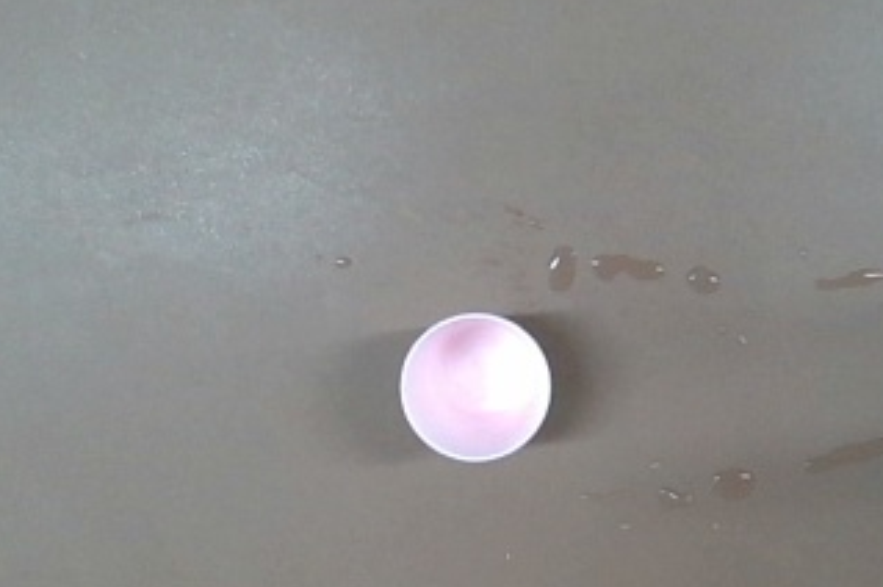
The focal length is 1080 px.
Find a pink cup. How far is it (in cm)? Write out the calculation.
Location: (474, 369)
Edges: (399, 387), (549, 387)
Size in pixels = 549 - 399 = 150 px
Real size ≈ 8.1 cm
Depth = focal length × real size / size in pixels = 1080 × 8.1 / 150 = 58.3 cm
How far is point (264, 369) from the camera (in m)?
0.629
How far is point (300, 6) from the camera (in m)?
0.592
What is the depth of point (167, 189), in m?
0.610
